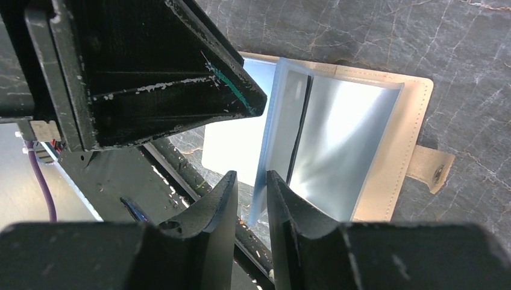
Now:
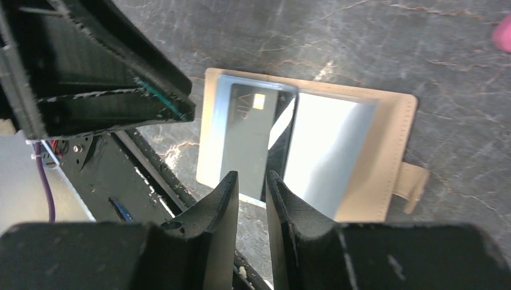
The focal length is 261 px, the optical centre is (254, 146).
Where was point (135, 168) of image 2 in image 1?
[152, 166]
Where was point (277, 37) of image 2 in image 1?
[332, 32]
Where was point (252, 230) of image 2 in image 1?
hidden
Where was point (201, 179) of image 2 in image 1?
hidden
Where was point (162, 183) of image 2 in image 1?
[182, 183]
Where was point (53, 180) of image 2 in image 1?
[50, 177]
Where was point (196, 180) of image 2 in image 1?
hidden
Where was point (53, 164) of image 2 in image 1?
[50, 159]
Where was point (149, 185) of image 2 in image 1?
[169, 185]
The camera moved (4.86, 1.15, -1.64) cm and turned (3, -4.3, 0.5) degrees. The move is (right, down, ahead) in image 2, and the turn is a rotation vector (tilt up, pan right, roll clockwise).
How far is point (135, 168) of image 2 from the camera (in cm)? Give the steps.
Match in image 1: (152, 166)
Lens distortion: small
With the camera's turn undone = (152, 166) rotated by (-3, 4.3, -0.5) degrees = (174, 180)
Parallax in x = 174 - 135 = 39 px
Pixels from centre = 174 - 254 = -80 px
Depth = (focal length * move right - pixels from centre * move ahead) / parallax = (261 * 4.86 - (-80) * (-1.64)) / 39 = (1268.46 - 131.2) / 39 = 1137.26 / 39 = 29.2 cm
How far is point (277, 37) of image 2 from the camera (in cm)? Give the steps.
Match in image 1: (332, 32)
Lens distortion: small
With the camera's turn undone = (332, 32) rotated by (-3, 4.3, -0.5) degrees = (351, 45)
Parallax in x = 351 - 277 = 74 px
Pixels from centre = 351 - 254 = 97 px
Depth = (focal length * move right - pixels from centre * move ahead) / parallax = (261 * 4.86 - 97 * (-1.64)) / 74 = (1268.46 - (-159.08)) / 74 = 1427.54 / 74 = 19.3 cm
